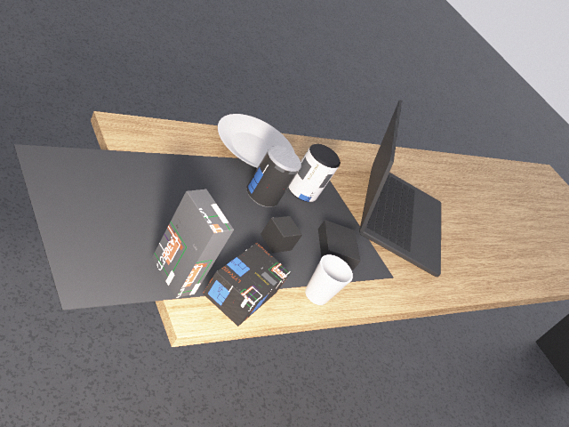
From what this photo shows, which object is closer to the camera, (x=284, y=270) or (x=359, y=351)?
(x=284, y=270)

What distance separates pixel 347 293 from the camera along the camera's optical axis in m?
1.233

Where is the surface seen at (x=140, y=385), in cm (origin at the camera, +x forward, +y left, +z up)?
(176.1, 39.9, -47.5)

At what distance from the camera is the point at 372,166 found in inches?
64.05

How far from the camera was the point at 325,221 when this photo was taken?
51.72 inches

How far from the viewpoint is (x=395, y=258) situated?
139.4 centimetres

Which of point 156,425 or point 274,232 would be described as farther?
point 156,425

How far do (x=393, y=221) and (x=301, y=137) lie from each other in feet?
1.027

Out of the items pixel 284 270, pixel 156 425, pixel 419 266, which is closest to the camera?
pixel 284 270

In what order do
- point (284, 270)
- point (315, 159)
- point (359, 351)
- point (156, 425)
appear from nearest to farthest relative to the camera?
point (284, 270), point (315, 159), point (156, 425), point (359, 351)

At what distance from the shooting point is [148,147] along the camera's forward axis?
126.5cm

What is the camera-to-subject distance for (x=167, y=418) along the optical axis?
1.730 m

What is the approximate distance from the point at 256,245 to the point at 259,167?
0.218 meters

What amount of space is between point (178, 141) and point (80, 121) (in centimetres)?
126.7

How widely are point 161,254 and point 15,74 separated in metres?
1.758

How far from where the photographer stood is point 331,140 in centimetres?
163.5

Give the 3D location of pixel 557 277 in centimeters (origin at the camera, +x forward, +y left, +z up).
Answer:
(169.0, -72.5, -16.9)

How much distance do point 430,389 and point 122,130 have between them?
156.1 cm

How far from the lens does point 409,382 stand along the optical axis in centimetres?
227.5

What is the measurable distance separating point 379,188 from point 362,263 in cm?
16.0

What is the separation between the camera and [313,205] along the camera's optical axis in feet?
4.549

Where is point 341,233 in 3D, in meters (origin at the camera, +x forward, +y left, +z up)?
(1.309, -0.118, -0.041)

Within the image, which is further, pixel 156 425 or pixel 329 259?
pixel 156 425
